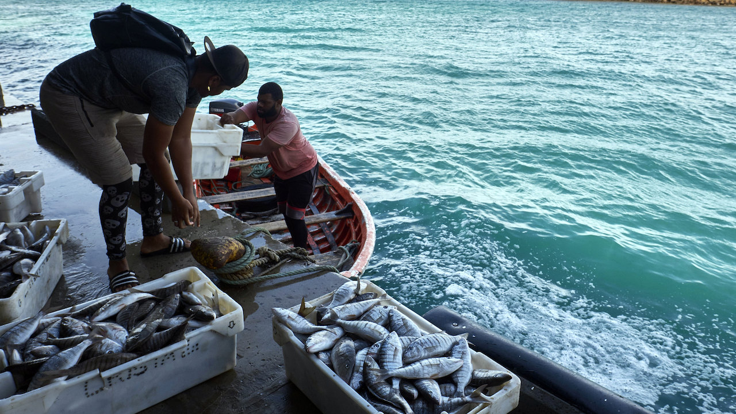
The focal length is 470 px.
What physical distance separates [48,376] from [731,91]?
83.0ft

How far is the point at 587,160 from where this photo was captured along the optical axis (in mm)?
13242

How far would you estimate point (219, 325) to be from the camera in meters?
2.40

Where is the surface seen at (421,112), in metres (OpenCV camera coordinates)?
(1.93, -3.39, 16.84)

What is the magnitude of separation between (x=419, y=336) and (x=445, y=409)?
0.45m

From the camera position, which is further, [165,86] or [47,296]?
[47,296]

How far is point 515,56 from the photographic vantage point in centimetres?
2675

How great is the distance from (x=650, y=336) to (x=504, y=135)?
9260 millimetres

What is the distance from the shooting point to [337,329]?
2.38 m

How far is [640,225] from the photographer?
10070mm

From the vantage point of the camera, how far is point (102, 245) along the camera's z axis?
407 cm

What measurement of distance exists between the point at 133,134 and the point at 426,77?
63.7ft

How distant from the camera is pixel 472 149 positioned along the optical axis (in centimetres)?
1374

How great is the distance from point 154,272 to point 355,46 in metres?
27.1

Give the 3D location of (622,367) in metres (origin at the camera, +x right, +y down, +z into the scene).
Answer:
(3.30, 2.08, 6.09)

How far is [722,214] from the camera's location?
10.7 m

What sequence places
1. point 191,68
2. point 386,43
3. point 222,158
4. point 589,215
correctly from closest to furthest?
point 191,68, point 222,158, point 589,215, point 386,43

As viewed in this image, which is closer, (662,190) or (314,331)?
(314,331)

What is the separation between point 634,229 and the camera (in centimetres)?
996

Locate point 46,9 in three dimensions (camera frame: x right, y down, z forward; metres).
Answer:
(-33.85, -20.78, 49.41)

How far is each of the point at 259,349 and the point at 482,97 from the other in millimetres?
17485

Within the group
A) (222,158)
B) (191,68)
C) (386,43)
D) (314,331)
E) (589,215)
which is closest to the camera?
(314,331)
